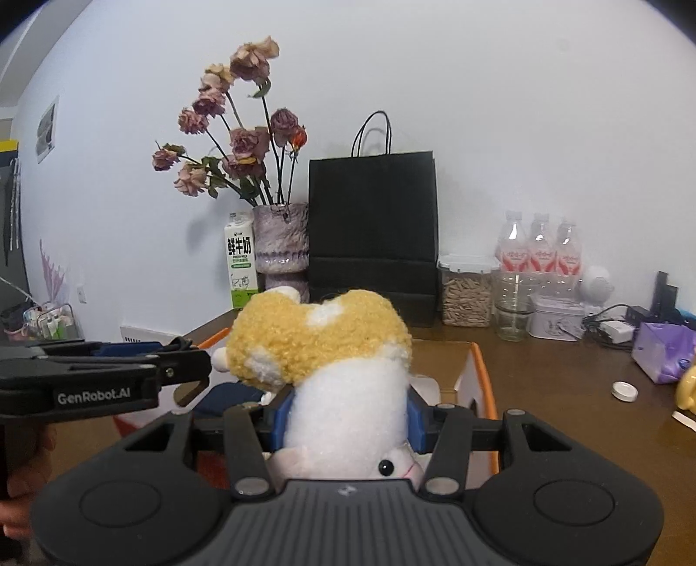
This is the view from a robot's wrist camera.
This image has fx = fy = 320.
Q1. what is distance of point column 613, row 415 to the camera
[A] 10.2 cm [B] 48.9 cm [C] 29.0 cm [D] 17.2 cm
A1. [C] 29.0 cm

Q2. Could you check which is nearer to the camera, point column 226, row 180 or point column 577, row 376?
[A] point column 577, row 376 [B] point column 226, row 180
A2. [A] point column 577, row 376

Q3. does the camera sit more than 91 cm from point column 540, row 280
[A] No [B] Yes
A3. [A] No

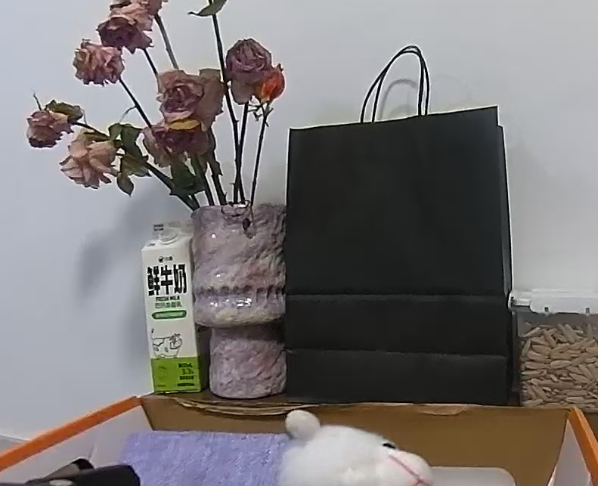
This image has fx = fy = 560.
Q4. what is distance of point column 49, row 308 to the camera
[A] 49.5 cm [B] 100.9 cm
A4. [B] 100.9 cm

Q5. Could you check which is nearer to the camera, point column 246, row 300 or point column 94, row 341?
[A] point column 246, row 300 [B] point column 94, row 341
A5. [A] point column 246, row 300

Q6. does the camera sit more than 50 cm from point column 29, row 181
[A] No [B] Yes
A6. [B] Yes

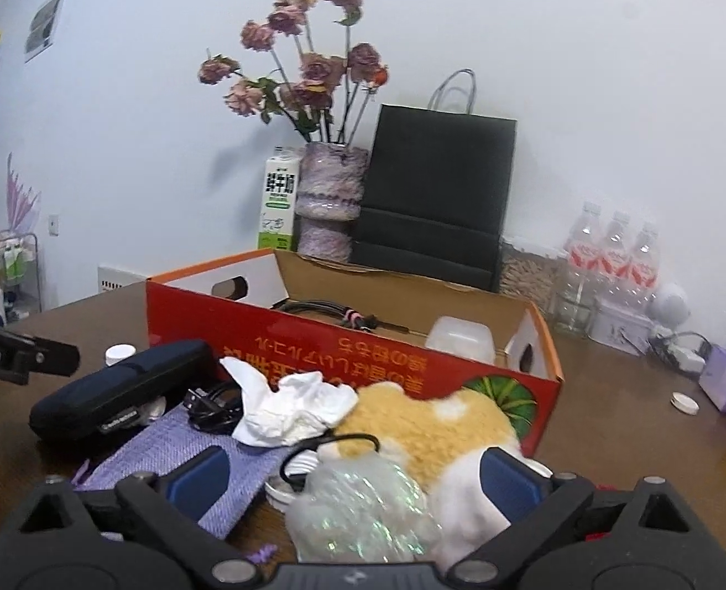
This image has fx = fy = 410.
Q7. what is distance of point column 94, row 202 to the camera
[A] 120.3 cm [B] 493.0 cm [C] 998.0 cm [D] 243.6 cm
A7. [A] 120.3 cm

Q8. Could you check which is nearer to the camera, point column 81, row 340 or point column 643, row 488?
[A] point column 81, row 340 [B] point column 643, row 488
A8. [B] point column 643, row 488

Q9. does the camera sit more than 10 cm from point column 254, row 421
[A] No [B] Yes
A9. [B] Yes

